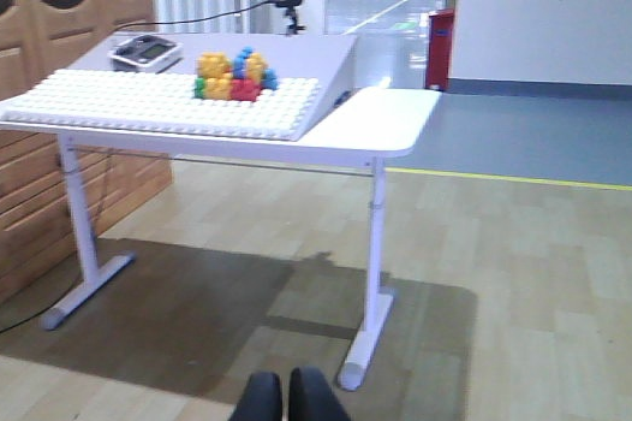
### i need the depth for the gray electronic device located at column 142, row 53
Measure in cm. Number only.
157.6

